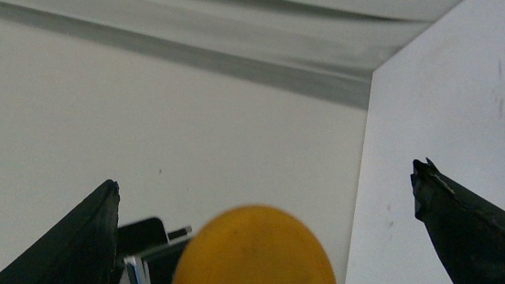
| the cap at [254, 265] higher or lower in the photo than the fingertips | lower |
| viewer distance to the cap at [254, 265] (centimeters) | 8 |
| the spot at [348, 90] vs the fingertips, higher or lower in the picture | higher |
